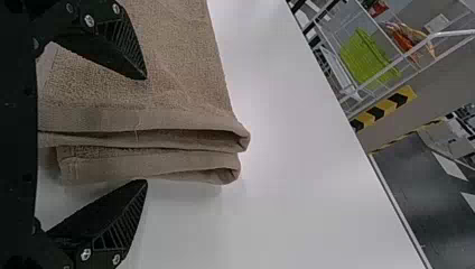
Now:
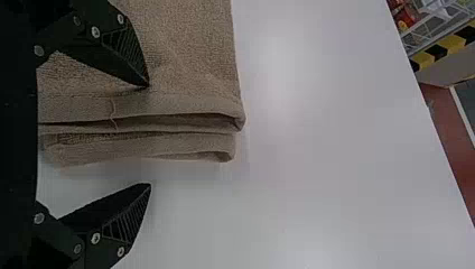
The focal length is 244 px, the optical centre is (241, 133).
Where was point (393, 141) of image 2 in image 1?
[348, 180]
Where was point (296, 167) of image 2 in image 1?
[275, 196]
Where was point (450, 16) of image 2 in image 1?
[361, 98]
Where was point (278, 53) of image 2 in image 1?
[250, 97]
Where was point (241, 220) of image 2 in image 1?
[231, 246]
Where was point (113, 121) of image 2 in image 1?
[106, 132]
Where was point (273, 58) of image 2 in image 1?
[247, 101]
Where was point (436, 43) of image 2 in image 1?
[355, 117]
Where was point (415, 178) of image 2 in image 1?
[370, 214]
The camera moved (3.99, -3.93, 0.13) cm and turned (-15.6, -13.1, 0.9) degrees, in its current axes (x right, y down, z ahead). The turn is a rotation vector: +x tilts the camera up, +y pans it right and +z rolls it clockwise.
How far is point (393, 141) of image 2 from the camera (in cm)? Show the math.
Match in image 1: (348, 180)
Lens distortion: small
With the camera's turn undone = (348, 180) rotated by (15.6, 13.1, -0.9) degrees = (421, 112)
Shift in y = 112 - 141 = -29 px
Pixels from centre = 112 - 133 = -21 px
Depth = (focal length * move down - pixels from centre * move ahead) / shift = (244 * (-3.93) - (-21) * 0.13) / (-29) = (-958.92 - (-2.73)) / (-29) = -956.19 / (-29) = 33.0 cm
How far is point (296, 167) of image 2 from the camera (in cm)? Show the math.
Match in image 1: (275, 196)
Lens distortion: small
With the camera's turn undone = (275, 196) rotated by (15.6, 13.1, -0.9) degrees = (334, 129)
Shift in x = 334 - 296 = 38 px
Pixels from centre = 334 - 241 = 93 px
Depth = (focal length * move right - pixels from centre * move ahead) / shift = (244 * 3.99 - 93 * 0.13) / 38 = (973.56 - 12.09) / 38 = 961.47 / 38 = 25.3 cm
